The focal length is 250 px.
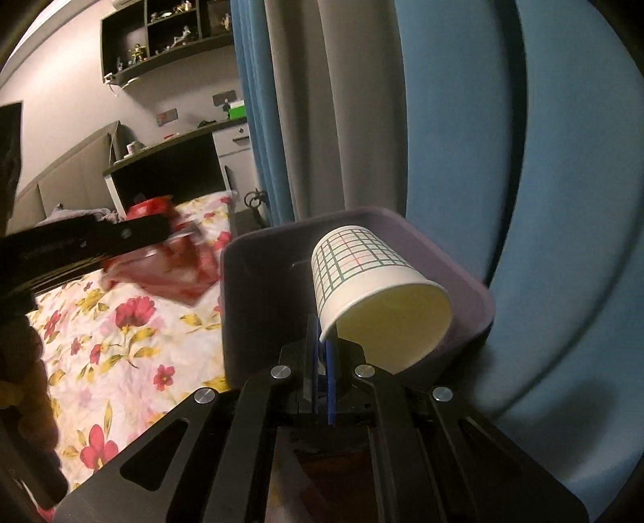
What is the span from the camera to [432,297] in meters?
0.120

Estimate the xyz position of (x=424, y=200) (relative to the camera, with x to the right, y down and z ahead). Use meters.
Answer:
(0.113, -0.070, 0.250)

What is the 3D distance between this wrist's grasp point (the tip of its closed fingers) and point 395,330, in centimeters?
4.4

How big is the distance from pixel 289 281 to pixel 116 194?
1412 millimetres

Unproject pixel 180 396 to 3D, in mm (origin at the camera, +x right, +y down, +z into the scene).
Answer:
(-130, 121, 180)

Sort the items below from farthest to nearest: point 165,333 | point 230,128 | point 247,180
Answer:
point 247,180 → point 230,128 → point 165,333

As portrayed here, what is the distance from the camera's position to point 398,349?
0.144 meters

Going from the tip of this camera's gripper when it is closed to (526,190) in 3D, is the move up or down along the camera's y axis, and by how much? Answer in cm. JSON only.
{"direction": "up", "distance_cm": 8.7}

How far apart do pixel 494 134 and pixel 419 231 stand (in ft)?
0.512

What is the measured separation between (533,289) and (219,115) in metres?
1.980

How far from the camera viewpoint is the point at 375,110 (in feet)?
0.833

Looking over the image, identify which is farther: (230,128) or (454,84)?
(230,128)

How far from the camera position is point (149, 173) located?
1309mm

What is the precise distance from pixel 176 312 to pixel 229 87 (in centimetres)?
182.6

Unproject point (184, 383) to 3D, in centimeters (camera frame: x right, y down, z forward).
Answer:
(-13.0, 11.2, 19.1)

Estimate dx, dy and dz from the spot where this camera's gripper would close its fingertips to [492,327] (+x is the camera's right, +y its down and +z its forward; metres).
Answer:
(0.142, 0.016, 0.039)

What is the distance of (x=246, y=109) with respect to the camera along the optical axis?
101.7 centimetres

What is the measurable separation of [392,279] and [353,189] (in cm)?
26.1

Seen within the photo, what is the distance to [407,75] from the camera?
7.19 inches

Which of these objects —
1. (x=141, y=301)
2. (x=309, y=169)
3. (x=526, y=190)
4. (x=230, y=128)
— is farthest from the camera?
(x=230, y=128)

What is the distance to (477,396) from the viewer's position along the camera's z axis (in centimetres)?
18.4

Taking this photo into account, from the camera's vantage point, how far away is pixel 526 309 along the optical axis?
13.3 cm

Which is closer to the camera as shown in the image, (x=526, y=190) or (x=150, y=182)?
(x=526, y=190)

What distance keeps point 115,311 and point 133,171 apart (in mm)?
1501

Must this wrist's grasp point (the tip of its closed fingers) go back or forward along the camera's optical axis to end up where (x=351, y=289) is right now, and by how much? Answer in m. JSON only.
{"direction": "back", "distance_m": 0.021}

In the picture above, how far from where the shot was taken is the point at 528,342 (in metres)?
0.133

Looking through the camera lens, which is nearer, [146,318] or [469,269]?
[469,269]
